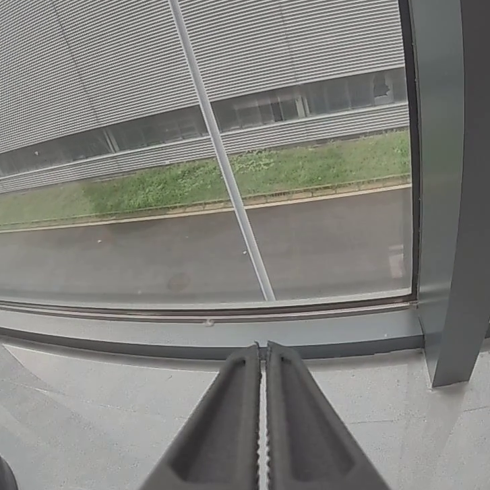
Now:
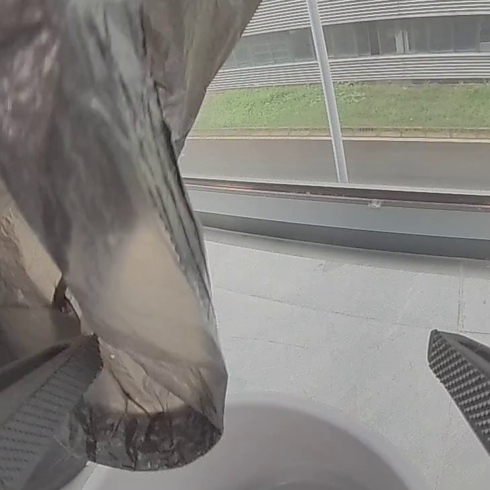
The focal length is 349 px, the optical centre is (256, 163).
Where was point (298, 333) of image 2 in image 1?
[158, 434]
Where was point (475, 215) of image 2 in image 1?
[290, 324]
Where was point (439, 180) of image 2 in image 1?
[262, 297]
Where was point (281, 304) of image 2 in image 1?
[146, 412]
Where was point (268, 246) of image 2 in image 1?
[138, 363]
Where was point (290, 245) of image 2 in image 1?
[154, 361]
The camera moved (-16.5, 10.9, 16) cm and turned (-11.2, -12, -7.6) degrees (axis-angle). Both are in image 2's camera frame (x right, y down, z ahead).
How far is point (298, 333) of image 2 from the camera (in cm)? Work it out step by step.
Same point in image 1: (158, 434)
Lens distortion: too large to triangulate
Depth by eye ≈ 45.6 cm
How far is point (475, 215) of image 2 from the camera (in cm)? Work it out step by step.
Same point in image 1: (290, 324)
Lens distortion: too large to triangulate
Depth by eye ≈ 46.4 cm
